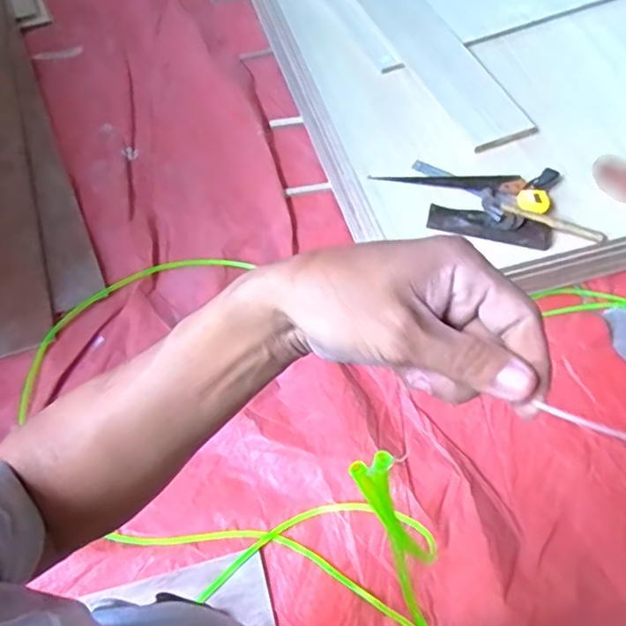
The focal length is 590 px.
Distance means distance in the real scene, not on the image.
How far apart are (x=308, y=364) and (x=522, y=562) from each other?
25.13 inches

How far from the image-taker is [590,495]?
134.9cm

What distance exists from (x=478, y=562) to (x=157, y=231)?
1190 millimetres

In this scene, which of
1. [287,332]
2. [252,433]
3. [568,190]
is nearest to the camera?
[287,332]

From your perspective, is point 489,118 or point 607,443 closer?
point 607,443

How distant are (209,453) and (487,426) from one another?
66.5 cm

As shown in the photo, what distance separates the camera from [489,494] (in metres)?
1.348

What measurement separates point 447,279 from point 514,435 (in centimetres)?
127.4

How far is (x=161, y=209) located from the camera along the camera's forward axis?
1692 mm

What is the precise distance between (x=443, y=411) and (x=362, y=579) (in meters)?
0.430

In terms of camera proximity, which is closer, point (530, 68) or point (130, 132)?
point (530, 68)

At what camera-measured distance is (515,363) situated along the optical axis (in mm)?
246

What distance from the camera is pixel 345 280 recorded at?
0.258m

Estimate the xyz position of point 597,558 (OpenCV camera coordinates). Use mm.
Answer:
(614, 530, 1281)

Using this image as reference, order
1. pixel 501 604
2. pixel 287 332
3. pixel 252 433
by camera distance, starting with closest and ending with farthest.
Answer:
pixel 287 332, pixel 501 604, pixel 252 433

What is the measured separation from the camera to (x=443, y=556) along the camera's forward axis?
4.282ft

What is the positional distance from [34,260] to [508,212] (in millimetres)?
1265

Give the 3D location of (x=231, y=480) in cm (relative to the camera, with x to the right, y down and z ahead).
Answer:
(-18.8, 38.7, 136.7)

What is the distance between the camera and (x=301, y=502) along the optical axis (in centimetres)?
134.9

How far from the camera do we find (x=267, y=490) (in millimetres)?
1362

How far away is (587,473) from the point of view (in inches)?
53.90

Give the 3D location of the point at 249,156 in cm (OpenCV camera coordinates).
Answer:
(-17.9, -44.5, 168.5)

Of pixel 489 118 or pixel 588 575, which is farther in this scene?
pixel 489 118
